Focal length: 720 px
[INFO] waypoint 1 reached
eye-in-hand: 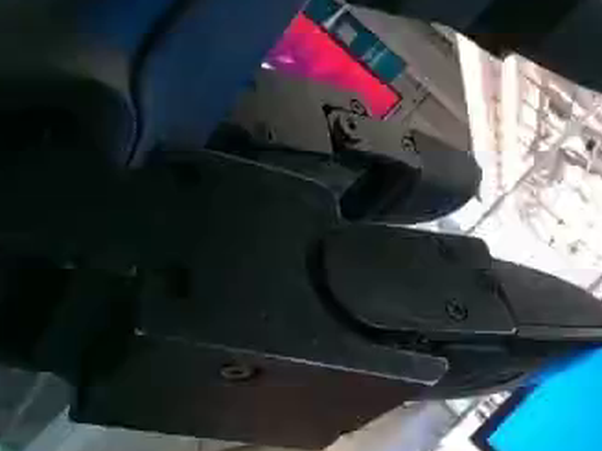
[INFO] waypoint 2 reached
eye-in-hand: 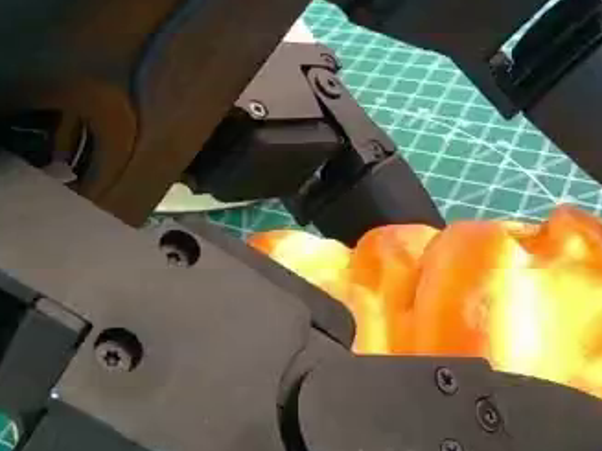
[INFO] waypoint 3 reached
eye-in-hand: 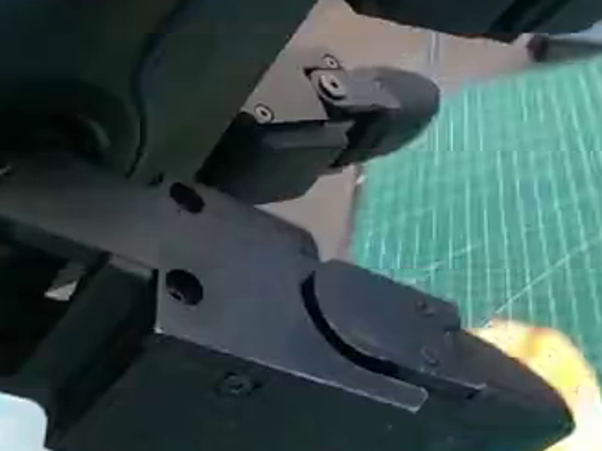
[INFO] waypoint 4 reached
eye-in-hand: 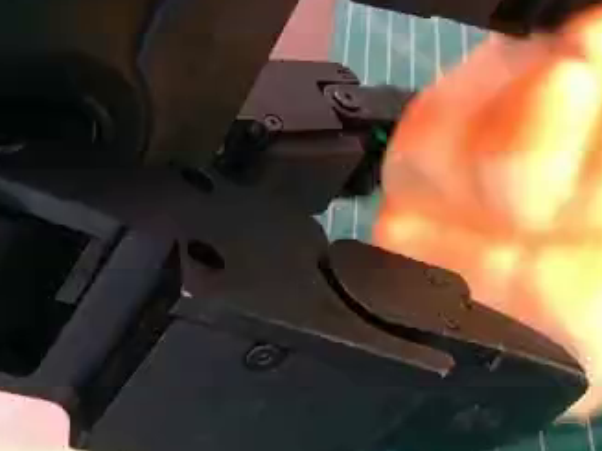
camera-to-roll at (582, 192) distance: 0.11 metres
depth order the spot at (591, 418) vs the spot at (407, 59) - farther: The spot at (407, 59)
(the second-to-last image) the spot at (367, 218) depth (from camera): 0.43 metres
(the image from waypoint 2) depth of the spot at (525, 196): 0.20 metres
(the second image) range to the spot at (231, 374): 0.07 metres
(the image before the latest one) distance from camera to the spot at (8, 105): 0.06 metres
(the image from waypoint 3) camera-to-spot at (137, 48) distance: 0.07 metres
